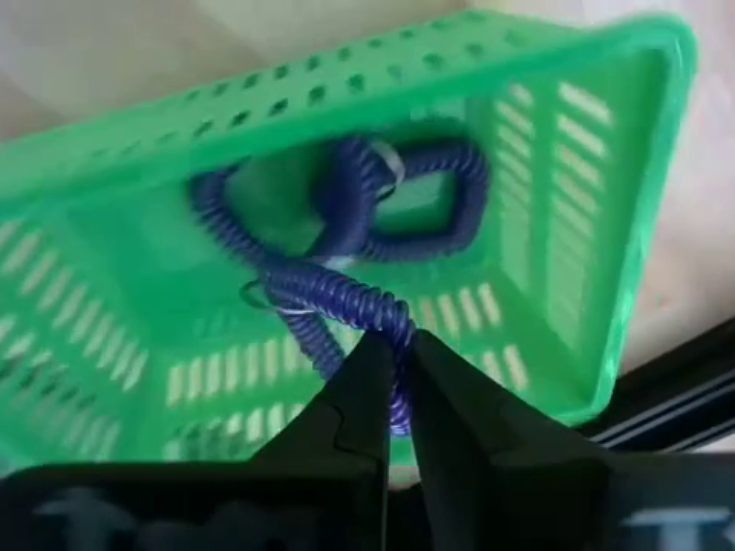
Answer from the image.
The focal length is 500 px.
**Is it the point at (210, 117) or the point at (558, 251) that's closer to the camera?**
The point at (210, 117) is in front.

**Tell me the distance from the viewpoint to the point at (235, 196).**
Its depth is about 134 millimetres.

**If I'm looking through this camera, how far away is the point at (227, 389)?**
It's about 161 millimetres away.

